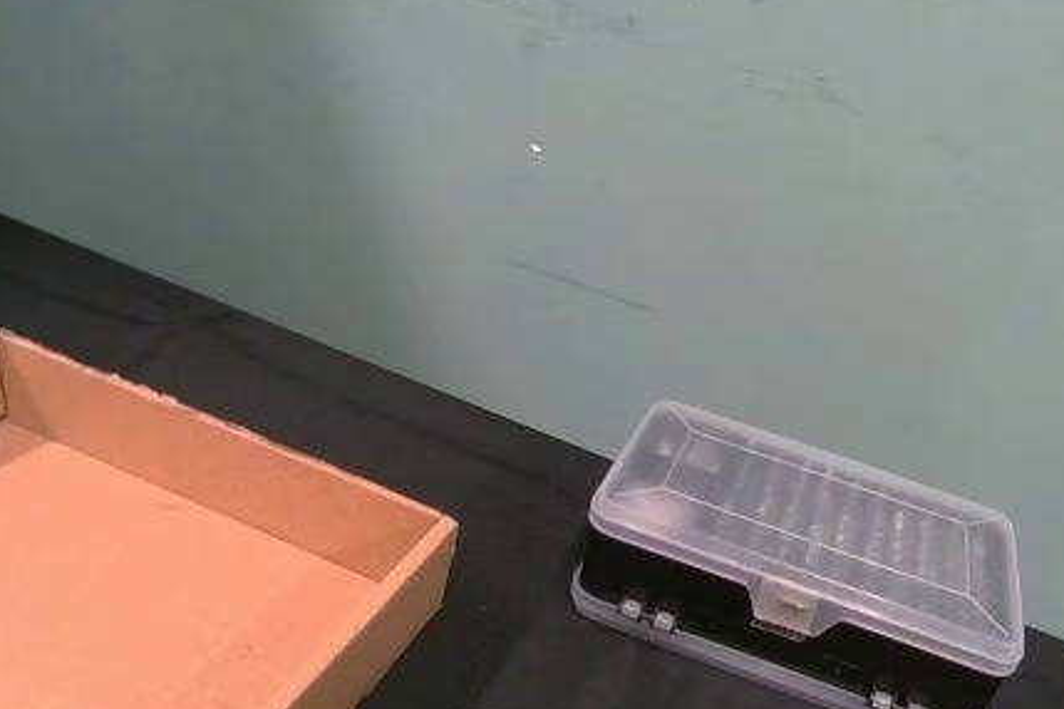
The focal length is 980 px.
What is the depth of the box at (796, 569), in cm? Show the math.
True size ≈ 15.3 cm
Edge pixels: (592, 500), (1022, 646)
Size in pixels = sqrt((1022 - 592)^2 + (646 - 500)^2) = 454 px
Distance = focal length * true size / size in pixels = 980 * 15.3 / 454 = 33.0 cm
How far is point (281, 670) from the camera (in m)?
0.31
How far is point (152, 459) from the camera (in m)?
0.36
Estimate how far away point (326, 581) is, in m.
0.34
